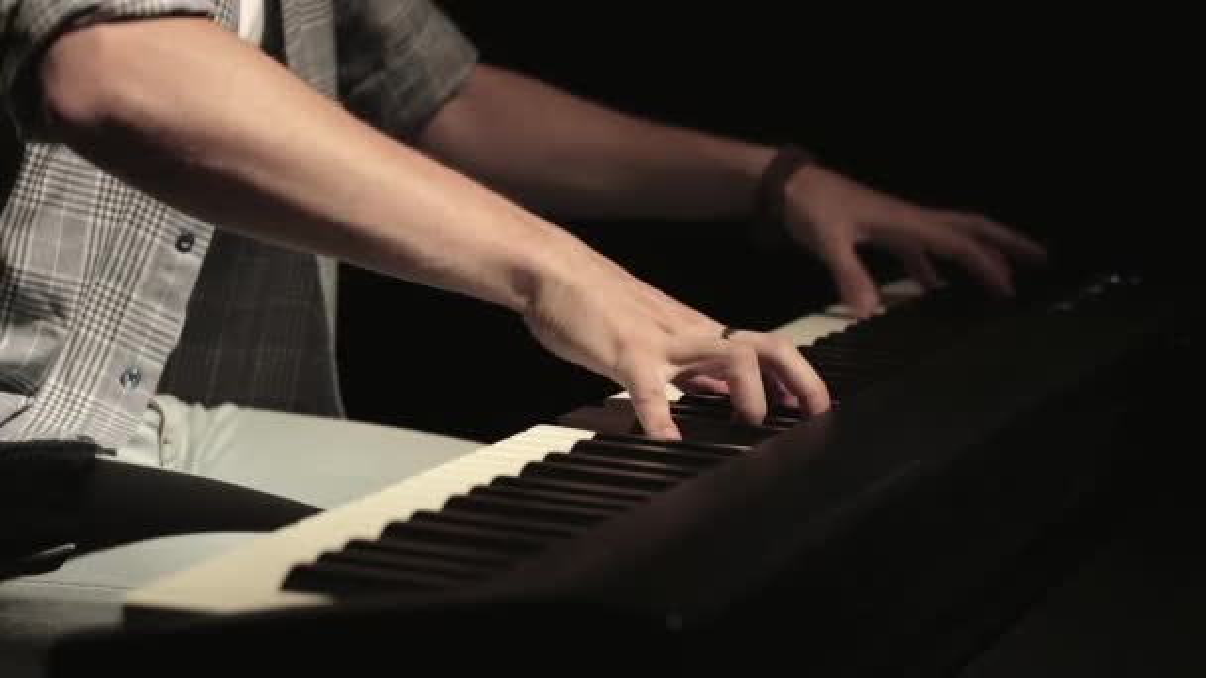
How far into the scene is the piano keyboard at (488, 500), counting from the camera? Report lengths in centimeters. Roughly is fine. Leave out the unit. 234
